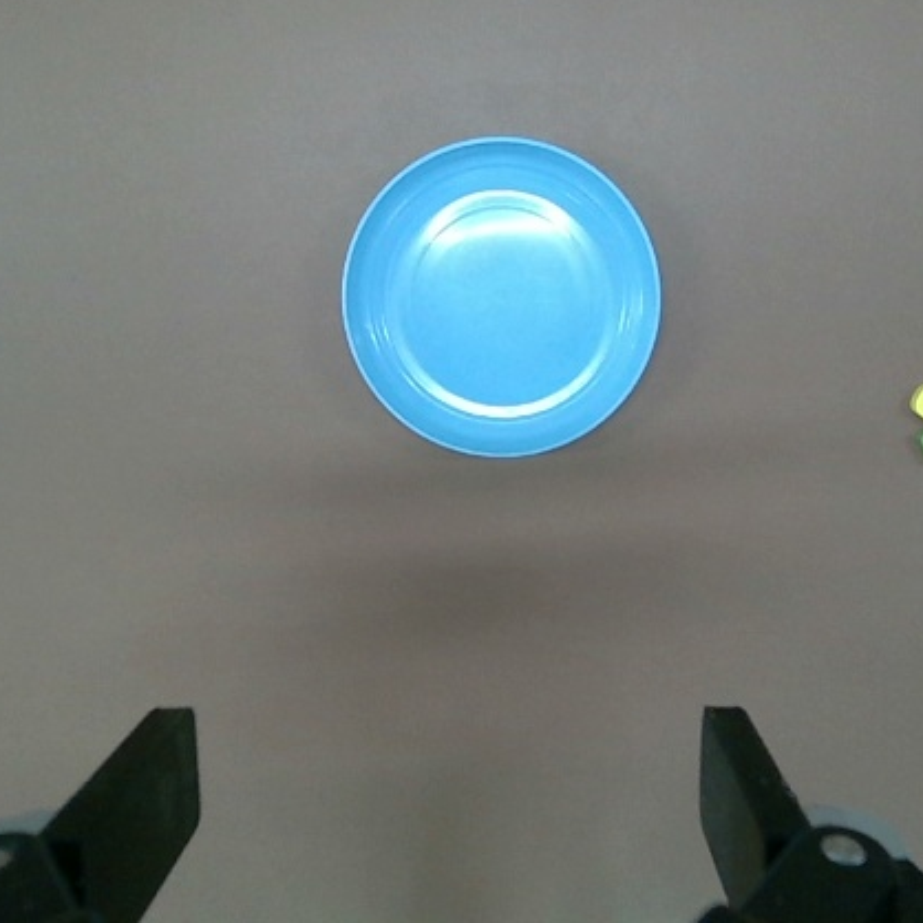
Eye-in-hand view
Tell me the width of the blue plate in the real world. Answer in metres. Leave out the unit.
0.198
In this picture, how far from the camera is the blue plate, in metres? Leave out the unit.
0.547
